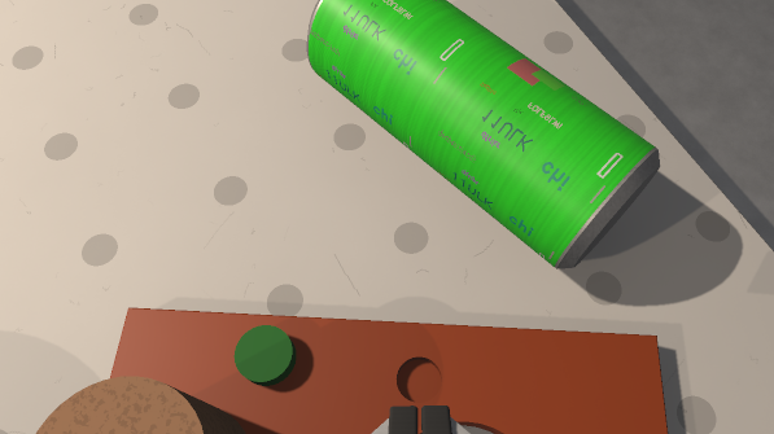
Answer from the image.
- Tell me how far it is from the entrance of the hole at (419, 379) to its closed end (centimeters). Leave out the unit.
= 0.4
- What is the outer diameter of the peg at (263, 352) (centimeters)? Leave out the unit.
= 1.9
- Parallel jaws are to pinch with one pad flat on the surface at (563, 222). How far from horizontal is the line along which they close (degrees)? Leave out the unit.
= 33
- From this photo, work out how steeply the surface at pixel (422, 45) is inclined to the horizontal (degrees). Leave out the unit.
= 18
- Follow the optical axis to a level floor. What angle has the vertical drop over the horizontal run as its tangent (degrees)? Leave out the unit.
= 63
